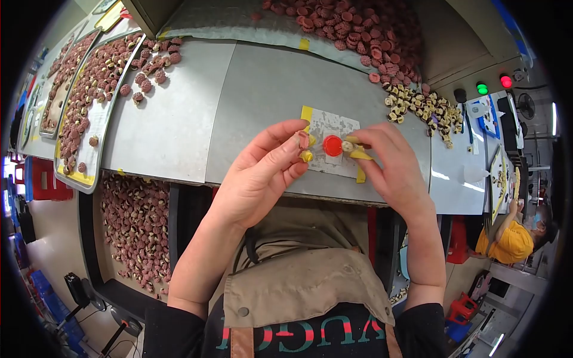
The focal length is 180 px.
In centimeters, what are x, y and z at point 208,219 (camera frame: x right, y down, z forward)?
(-8.9, 4.2, 19.9)

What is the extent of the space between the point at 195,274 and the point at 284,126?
0.228m

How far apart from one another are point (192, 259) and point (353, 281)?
0.206m

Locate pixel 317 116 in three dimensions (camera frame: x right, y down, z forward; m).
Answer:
(0.047, -0.097, 0.249)

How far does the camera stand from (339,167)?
255 millimetres

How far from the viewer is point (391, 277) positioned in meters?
0.503

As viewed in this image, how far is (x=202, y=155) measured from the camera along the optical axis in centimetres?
23.3

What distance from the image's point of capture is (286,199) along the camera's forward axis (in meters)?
0.385

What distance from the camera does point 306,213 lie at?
0.389m

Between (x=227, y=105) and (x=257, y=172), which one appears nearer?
(x=257, y=172)

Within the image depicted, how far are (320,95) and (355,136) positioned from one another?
9.9cm

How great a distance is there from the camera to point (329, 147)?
248mm

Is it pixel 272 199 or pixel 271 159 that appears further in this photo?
pixel 272 199

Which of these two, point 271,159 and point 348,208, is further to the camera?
point 348,208

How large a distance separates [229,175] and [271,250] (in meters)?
0.225

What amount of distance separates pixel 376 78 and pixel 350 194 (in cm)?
21.0

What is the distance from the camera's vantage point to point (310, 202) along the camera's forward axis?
0.393m

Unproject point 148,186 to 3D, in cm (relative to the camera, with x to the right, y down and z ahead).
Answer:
(-35.8, 0.5, 38.9)

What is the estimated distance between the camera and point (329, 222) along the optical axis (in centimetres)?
39.0

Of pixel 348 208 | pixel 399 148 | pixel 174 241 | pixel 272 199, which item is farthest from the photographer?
pixel 348 208

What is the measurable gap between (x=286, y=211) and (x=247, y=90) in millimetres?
251

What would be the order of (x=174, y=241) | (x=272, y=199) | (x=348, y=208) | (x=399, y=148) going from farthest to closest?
(x=348, y=208)
(x=174, y=241)
(x=272, y=199)
(x=399, y=148)

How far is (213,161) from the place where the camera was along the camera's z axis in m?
0.236
